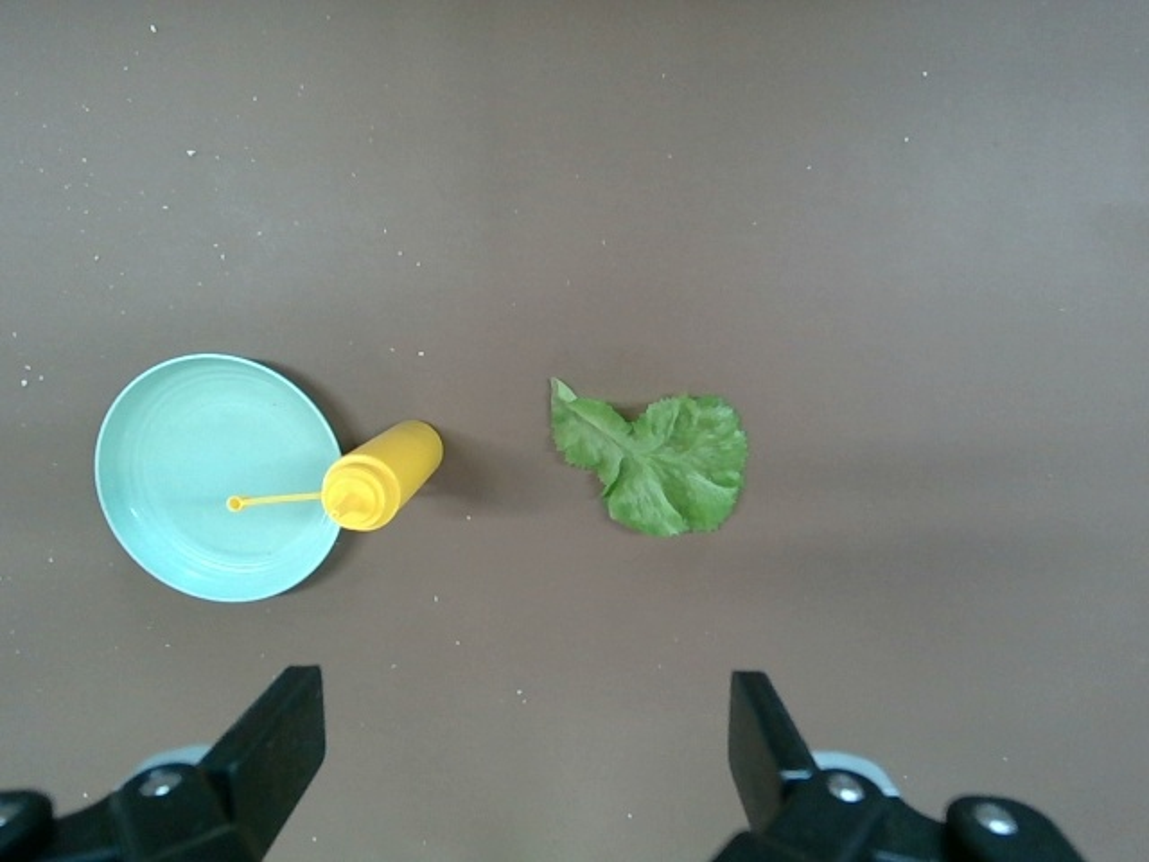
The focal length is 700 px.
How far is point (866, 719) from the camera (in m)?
0.585
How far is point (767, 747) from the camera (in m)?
0.117
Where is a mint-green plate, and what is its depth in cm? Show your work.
Pixel: (205, 430)
Opposite edges: (217, 354), (217, 600)
Size in pixels = 600 - 354 = 246 px
Actual size ≈ 19.7 cm
Distance from the camera = focal length × actual size / size in pixels = 700 × 19.7 / 246 = 56.1 cm
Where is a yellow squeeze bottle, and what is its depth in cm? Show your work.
Pixel: (377, 476)
Opposite edges: (357, 449), (408, 500)
Size in pixels = √((408 - 357)² + (500 - 449)²) = 72 px
Actual size ≈ 4.4 cm
Distance from the camera = focal length × actual size / size in pixels = 700 × 4.4 / 72 = 42.8 cm
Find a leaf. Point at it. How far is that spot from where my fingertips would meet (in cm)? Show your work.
Where the fingertips would meet: at (533, 687), depth ≈ 16.4 cm
Leaf: at (672, 466), depth ≈ 54.3 cm
Forward = object depth - fingertip depth = 54.3 - 16.4 = 37.9 cm
Right of the fingertips ≈ 8.4 cm
Down from the fingertips ≈ -3.5 cm
Total distance = √(forward² + right² + down²) = √(37.9² + 8.4² + (-3.5)²) = 39.0 cm
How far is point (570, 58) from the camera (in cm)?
50.1
